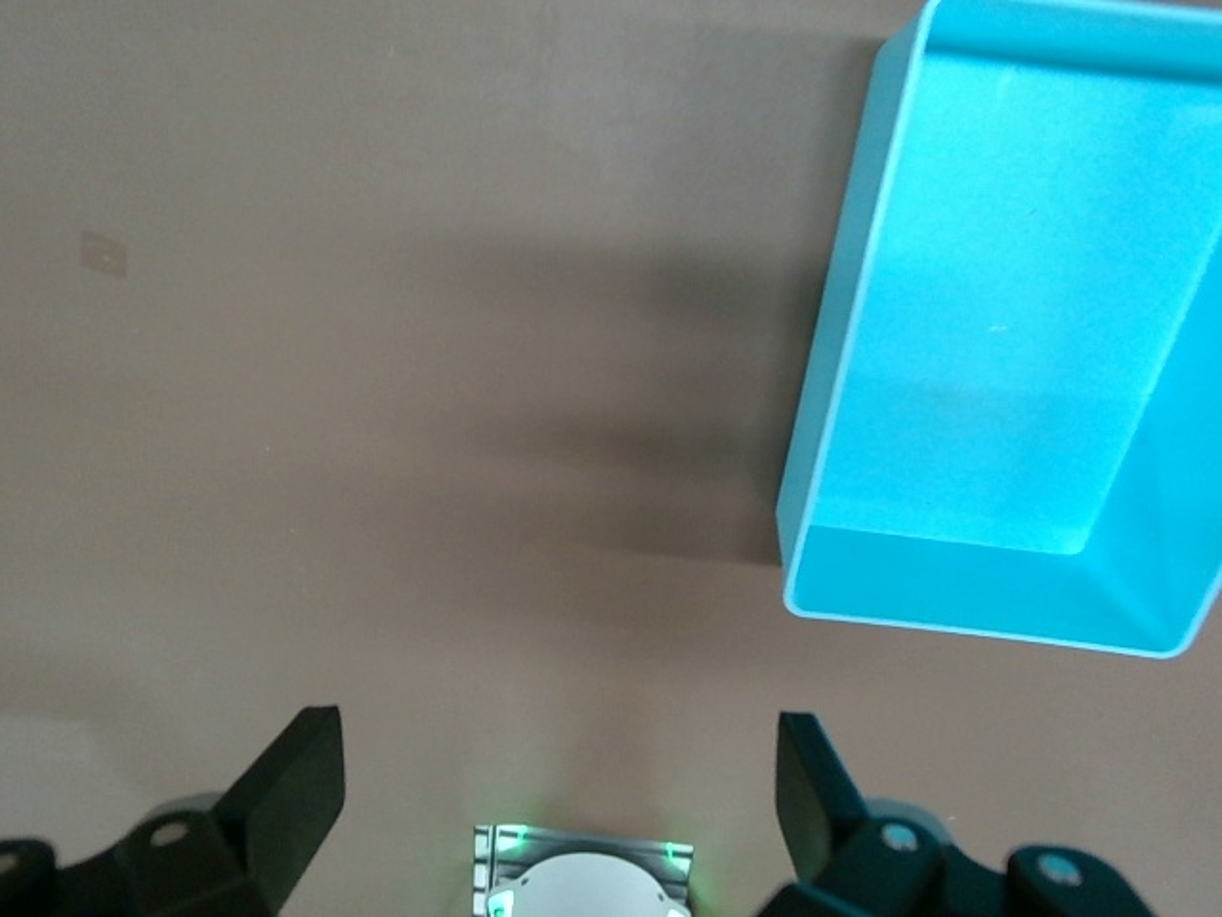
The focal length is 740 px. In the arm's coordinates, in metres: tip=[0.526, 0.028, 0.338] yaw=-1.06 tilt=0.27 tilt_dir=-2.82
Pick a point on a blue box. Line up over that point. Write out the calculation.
Blue box: at (1003, 472)
Going straight down, the gripper lands at: (619, 359)
Gap right in the image ≈ 0.259 m
Gap up in the image ≈ -0.078 m
Image right, in the arm's axes = (cos(yaw), sin(yaw)) = (cos(-1.06), sin(-1.06)) = (0.489, -0.872)
Image up, in the arm's axes = (-sin(yaw), cos(yaw)) = (0.872, 0.489)
Move = gap right · image right + gap up · image up = 0.259 · (0.489, -0.872) + (-0.078) · (0.872, 0.489) = (0.059, -0.264) m
Target = tip + move = (0.526, 0.028) + (0.059, -0.264) = (0.585, -0.236) m
Length of the move = √(0.059² + (-0.264)²) = 0.271 m
Lined up already (within 0.02 m)? 0.271 ≥ 0.02, so no
